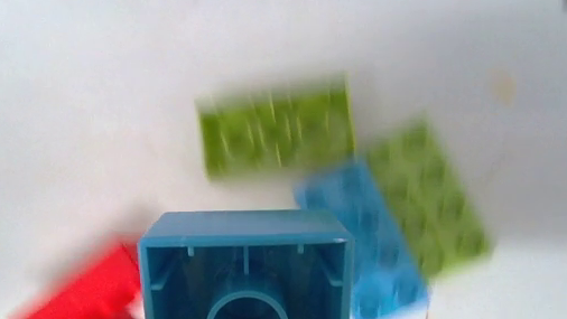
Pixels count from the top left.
### Pushing the lime green lego seen at column 445, row 236 rightward: does that bring it nearer the image centre?
no

### If you cut the photo vertically between the blue brick seen at column 245, row 288 and the lime green lego seen at column 445, row 236, would the lime green lego seen at column 445, row 236 be on the left-hand piece?
no

### When rendering a z-buffer whose values increase with distance from the camera, which has the smaller value, the lime green lego seen at column 445, row 236 or the blue brick seen at column 245, row 288?
the blue brick

